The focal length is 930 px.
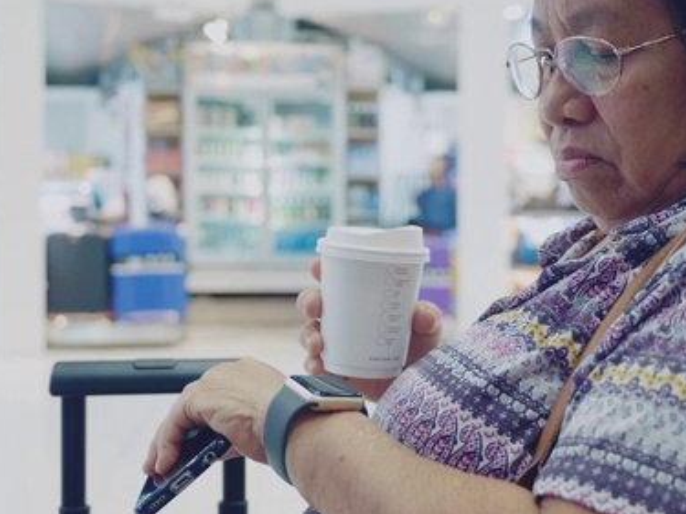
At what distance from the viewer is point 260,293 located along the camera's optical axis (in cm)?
992

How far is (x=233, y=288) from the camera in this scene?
9821 mm

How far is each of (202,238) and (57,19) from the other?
2.96m

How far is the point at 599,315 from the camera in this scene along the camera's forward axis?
2.77 ft

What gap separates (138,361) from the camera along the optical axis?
1.29m

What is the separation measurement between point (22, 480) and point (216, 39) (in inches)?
283

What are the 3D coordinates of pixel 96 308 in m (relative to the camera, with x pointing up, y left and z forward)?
(-0.43, 2.08, 8.02)

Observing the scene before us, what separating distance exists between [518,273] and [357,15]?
9.53 feet

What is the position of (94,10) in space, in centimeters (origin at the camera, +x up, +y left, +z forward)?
(257, 258, 991)

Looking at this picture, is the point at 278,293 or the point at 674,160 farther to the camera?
the point at 278,293

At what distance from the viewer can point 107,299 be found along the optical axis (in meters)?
8.01

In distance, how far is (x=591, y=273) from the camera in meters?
0.87

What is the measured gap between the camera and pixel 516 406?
2.73ft

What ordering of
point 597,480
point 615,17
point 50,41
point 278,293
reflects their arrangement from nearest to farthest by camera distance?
point 597,480 → point 615,17 → point 278,293 → point 50,41

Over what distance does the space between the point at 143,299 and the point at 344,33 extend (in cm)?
401

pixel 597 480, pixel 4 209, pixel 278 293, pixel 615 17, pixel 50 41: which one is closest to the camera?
pixel 597 480

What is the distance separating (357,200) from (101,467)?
6732 millimetres

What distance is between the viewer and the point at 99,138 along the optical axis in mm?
14492

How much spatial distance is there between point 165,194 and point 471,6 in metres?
3.81

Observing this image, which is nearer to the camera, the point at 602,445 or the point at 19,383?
the point at 602,445

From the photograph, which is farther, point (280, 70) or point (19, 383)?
point (280, 70)

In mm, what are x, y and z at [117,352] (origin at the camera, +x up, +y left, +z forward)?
(-795, 1874, 7921)

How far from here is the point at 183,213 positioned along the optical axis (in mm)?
10105
